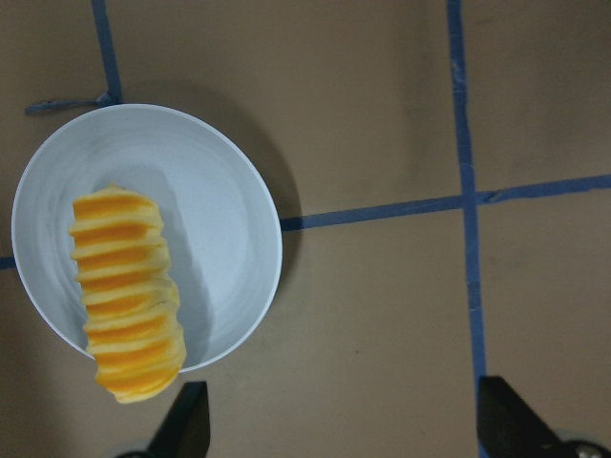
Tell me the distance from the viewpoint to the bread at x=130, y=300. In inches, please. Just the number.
11.8
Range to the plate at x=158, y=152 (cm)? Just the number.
32.8
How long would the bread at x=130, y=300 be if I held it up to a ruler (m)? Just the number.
0.150
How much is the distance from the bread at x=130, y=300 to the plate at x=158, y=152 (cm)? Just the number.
10.9
